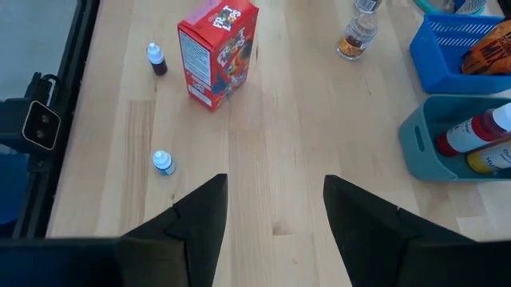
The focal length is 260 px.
(1) If the red-lidded jar were knocked straight sideways toward the farther of the photo's left and right edges, which edge would it head for, left or right?
Solution: Left
(2) If this photo were rotated 360 degrees, which side would the yellow-orange bottle seen at (489,160) be on, left or right?
Solution: Right
(3) With the camera turning rightward, would whatever is at the centre of the current view leave the shot earlier or later than the red-lidded jar?
Solution: Earlier
